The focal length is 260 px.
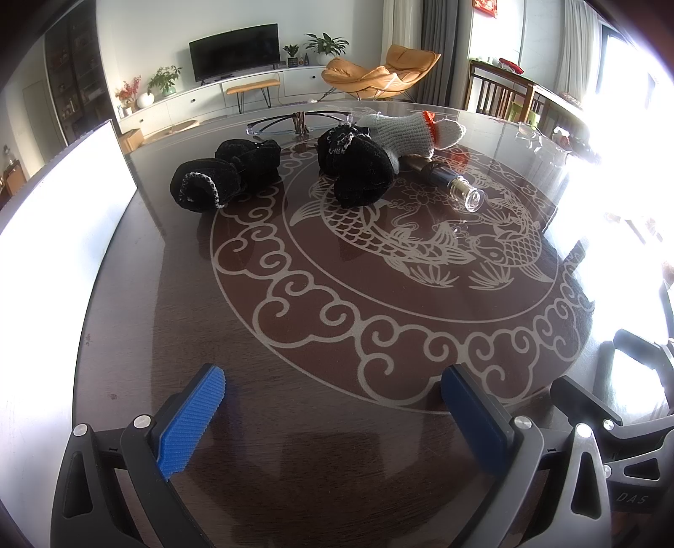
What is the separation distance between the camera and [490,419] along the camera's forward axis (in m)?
0.066

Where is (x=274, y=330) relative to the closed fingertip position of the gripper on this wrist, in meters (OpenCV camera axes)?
(-0.028, -0.015, 0.000)

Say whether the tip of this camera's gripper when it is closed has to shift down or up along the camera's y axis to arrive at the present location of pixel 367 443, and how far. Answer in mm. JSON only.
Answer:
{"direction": "down", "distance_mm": 31}

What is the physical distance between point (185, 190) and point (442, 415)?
20.5 centimetres

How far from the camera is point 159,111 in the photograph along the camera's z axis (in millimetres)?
1739

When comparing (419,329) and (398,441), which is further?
(419,329)

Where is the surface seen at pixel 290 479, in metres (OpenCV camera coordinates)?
(-0.017, 0.080, 0.089)

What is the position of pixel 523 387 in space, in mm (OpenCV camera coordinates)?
(106, 52, 107)

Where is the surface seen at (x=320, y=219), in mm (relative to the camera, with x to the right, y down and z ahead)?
(-7, -52, 182)

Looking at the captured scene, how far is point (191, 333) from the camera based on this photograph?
0.129 m

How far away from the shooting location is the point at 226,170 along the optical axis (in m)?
0.157

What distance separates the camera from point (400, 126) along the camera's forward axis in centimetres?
19.0

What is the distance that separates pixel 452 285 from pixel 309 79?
278.6 centimetres

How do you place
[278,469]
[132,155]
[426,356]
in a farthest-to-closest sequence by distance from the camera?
1. [132,155]
2. [426,356]
3. [278,469]

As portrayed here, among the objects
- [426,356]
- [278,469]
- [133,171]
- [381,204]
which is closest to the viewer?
[278,469]

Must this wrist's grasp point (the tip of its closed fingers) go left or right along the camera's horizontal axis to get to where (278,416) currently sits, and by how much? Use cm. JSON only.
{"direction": "left", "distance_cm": 2.3}

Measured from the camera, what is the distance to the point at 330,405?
109 millimetres

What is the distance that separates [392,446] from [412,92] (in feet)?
9.828

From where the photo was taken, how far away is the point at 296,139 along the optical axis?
277mm

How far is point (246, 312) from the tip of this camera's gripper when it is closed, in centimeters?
5.2

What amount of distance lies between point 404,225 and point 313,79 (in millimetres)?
2737

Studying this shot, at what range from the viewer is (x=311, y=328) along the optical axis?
0.432ft

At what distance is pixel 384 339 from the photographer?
12.8 cm

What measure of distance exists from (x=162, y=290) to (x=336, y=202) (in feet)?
0.470

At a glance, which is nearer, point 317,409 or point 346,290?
point 317,409

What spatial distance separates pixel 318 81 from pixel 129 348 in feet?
9.318
